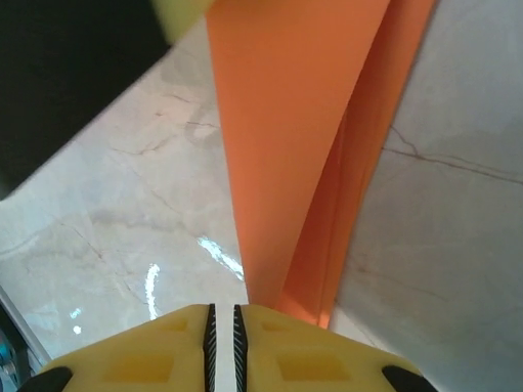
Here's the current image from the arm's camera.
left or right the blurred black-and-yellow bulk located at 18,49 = left
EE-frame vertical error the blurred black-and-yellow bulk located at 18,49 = 6.4 cm up
